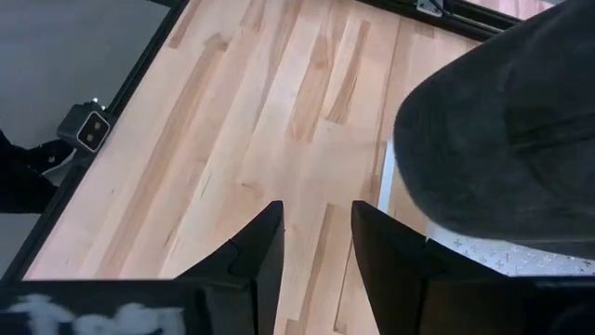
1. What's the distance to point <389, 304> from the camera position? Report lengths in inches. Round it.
3 inches
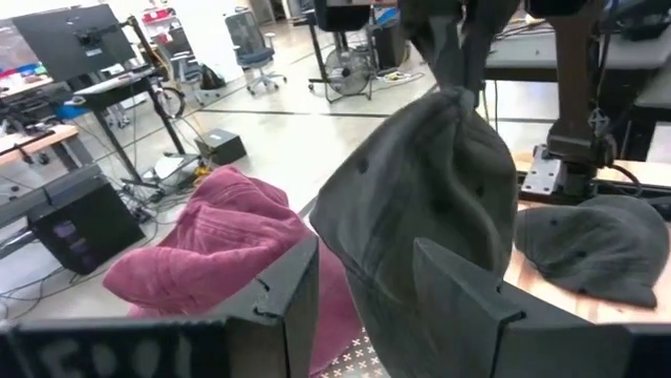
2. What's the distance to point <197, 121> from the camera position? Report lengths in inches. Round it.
177 inches
